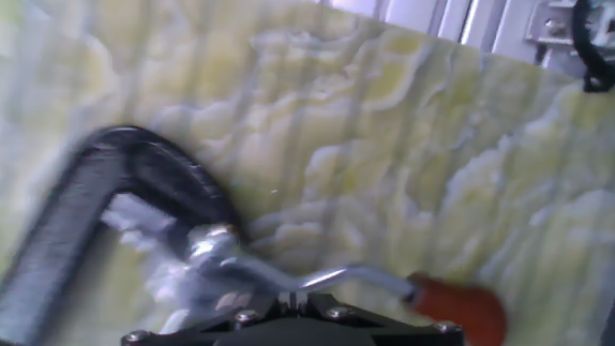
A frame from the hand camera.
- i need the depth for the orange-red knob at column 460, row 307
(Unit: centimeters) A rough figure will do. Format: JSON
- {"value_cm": 40}
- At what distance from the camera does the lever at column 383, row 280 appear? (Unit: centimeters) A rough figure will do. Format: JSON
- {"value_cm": 40}
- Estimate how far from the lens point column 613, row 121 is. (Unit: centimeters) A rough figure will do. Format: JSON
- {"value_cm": 42}
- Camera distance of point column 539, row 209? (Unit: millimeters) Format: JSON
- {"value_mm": 424}
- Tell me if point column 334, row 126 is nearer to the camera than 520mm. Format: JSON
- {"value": true}
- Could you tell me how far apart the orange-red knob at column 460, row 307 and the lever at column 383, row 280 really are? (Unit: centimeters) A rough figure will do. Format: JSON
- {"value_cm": 7}
